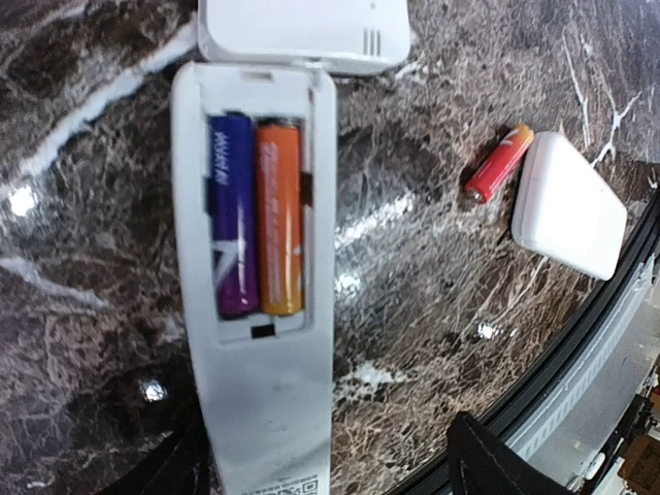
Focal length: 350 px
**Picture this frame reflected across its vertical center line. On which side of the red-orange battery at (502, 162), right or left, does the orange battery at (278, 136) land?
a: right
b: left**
a: right

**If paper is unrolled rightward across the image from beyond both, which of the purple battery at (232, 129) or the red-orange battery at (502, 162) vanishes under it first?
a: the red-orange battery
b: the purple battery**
b: the purple battery

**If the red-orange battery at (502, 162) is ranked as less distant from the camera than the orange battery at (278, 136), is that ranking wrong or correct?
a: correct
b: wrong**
b: wrong

